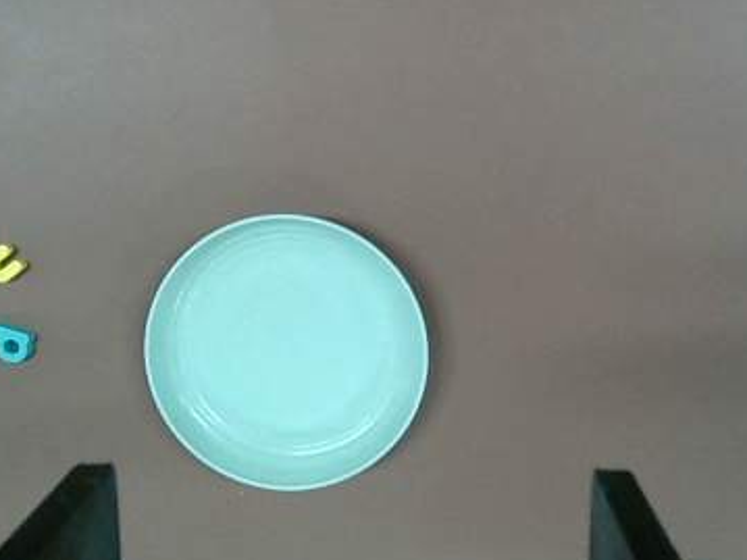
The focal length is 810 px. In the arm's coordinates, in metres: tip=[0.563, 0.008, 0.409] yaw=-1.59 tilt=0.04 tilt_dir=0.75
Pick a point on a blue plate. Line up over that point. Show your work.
Blue plate: at (288, 336)
Going straight down, the gripper lands at: (411, 229)
Offset right in the image ≈ -0.090 m
Offset up in the image ≈ -0.076 m
Image right, in the arm's axes = (cos(yaw), sin(yaw)) = (cos(-1.59), sin(-1.59)) = (-0.019, -1.000)
Image up, in the arm's axes = (-sin(yaw), cos(yaw)) = (1.000, -0.019)
Move = offset right * image right + offset up * image up = -0.090 * (-0.019, -1.000) + (-0.076) * (1.000, -0.019) = (-0.074, 0.091) m
Target = tip + move = (0.563, 0.008) + (-0.074, 0.091) = (0.489, 0.099) m
Length of the move = sqrt((-0.074)^2 + 0.091^2) = 0.117 m
Lined up already (within 0.02 m)? 0.117 >= 0.02, so no
